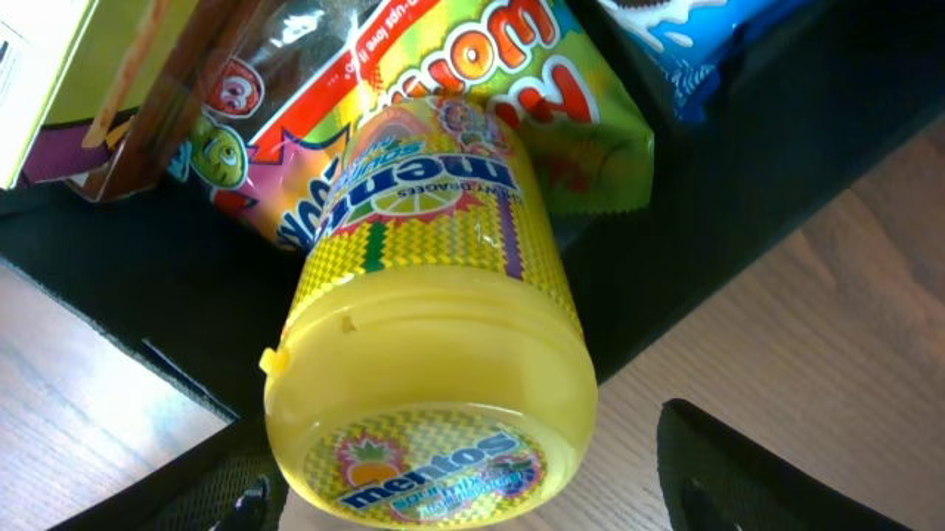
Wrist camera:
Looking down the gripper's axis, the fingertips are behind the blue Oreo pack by 5.2 centimetres.
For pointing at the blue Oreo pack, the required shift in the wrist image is up.
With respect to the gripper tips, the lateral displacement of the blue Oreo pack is 5.2 centimetres to the right.
